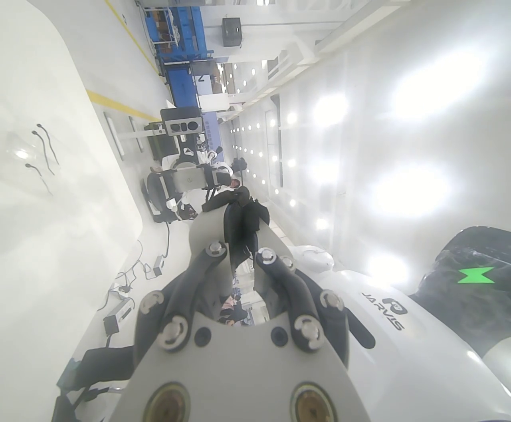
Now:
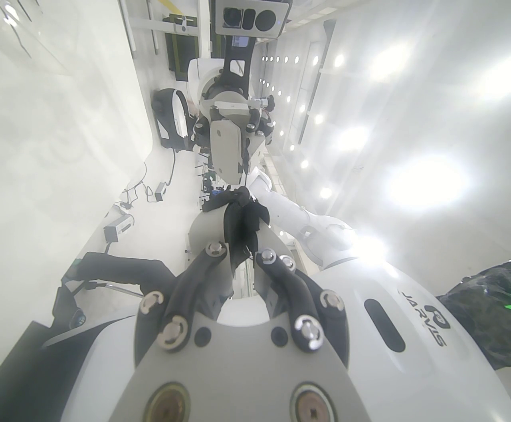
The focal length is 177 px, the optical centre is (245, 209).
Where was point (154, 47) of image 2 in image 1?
[139, 148]
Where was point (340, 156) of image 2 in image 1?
[321, 188]
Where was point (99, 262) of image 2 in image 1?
[99, 359]
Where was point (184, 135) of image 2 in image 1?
[174, 207]
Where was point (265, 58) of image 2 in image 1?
[232, 130]
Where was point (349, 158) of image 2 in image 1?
[330, 187]
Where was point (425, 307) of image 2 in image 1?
[383, 300]
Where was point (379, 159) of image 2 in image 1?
[355, 181]
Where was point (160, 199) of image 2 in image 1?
[159, 273]
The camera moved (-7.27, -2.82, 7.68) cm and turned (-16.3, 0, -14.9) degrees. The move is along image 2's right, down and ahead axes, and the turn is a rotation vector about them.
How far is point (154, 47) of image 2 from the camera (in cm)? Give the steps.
Match in image 1: (139, 148)
Lens distortion: small
Without the rotation = (139, 148) rotated by (16.3, 0, 14.9) degrees = (149, 52)
Disparity in x = 149 - 154 = -5 px, too small to triangulate
Depth by eye ≈ 208.4 cm
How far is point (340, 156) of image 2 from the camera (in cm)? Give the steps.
Match in image 1: (321, 188)
Lens distortion: small
Without the rotation = (321, 188) rotated by (16.3, 0, 14.9) degrees = (335, 157)
Disparity in x = 335 - 340 = -5 px, too small to triangulate
Depth by eye ≈ 446.7 cm
